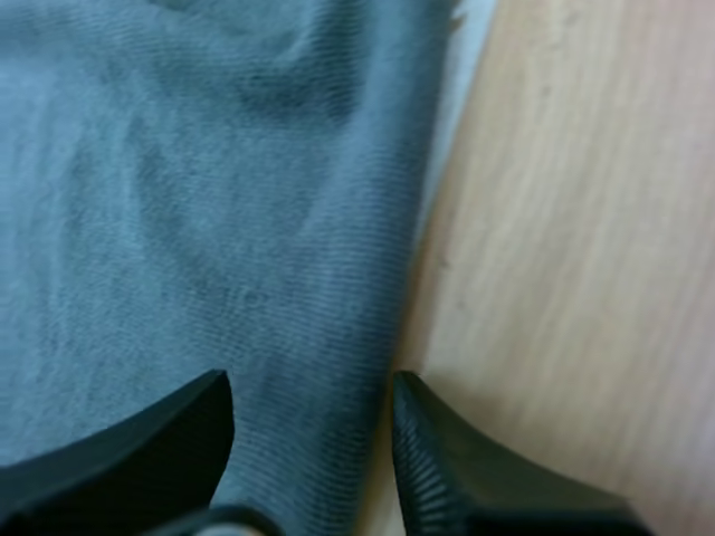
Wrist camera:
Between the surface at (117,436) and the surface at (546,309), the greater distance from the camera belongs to the surface at (546,309).
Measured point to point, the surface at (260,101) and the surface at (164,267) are 7.7 cm apart.
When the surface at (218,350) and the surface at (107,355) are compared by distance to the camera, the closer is the surface at (218,350).
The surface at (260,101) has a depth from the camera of 16.3 cm.
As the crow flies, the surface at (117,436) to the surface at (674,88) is 14.9 cm.
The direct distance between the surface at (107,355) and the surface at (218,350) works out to 6.1 cm.
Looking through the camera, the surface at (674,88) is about 10.6 cm away.
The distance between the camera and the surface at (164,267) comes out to 17.6 cm.
